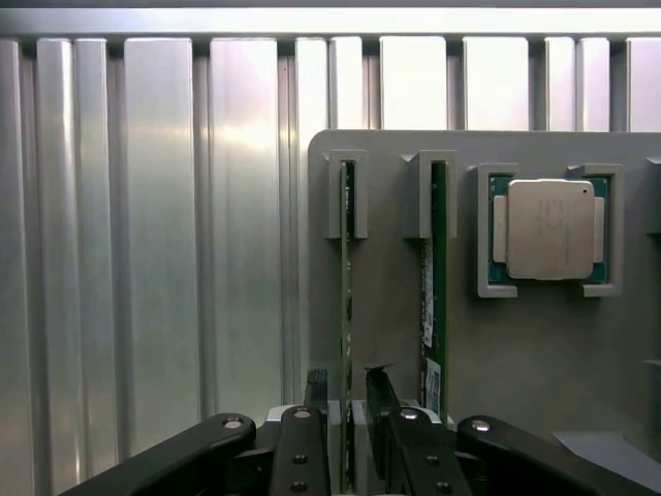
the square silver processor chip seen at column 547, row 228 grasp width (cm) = 4
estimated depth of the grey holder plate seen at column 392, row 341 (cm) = 19
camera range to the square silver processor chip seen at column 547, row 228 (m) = 0.17
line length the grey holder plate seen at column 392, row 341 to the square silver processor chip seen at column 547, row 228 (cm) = 8
